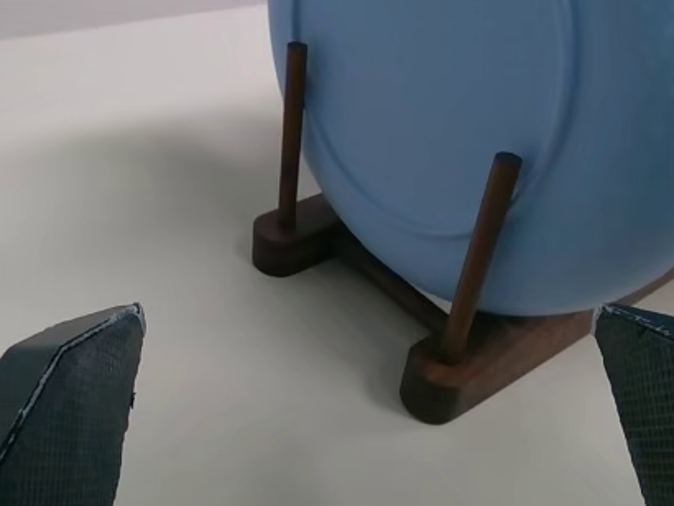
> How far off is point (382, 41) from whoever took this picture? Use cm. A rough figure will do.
20
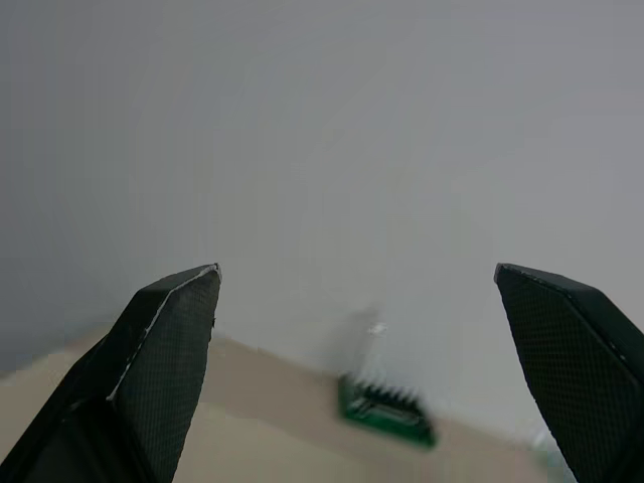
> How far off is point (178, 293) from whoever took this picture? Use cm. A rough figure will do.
8
